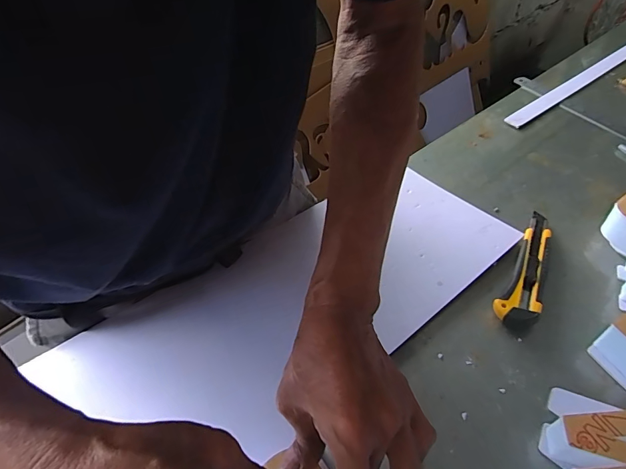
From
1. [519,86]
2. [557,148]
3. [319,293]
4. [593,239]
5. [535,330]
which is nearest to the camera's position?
[319,293]

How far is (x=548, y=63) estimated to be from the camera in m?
1.739

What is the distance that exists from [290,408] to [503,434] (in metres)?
0.192

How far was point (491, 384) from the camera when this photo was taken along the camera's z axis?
0.340 metres

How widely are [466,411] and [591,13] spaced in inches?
76.98

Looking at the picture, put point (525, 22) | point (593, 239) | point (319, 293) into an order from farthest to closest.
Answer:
point (525, 22) > point (593, 239) > point (319, 293)

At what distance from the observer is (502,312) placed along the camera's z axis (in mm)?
364

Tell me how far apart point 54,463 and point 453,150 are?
1.793 feet

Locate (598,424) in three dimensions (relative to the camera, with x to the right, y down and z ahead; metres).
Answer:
(0.214, 0.141, 0.266)

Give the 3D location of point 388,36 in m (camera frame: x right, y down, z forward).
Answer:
(0.057, -0.146, 0.269)

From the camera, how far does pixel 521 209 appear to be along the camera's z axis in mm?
459

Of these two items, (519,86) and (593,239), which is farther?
(519,86)

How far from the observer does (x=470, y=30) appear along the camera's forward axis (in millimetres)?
1588

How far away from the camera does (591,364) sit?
1.106ft

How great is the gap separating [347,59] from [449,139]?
338 mm

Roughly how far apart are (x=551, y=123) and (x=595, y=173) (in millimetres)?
130

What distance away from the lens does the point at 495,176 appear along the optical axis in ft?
1.678

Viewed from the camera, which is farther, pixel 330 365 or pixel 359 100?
pixel 359 100

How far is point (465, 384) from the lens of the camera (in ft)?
1.123

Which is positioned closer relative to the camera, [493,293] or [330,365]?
[330,365]

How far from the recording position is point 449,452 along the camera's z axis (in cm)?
31.3

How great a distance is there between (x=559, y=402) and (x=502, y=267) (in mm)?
146

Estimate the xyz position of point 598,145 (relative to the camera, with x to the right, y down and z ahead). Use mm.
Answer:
(438, -137, 532)
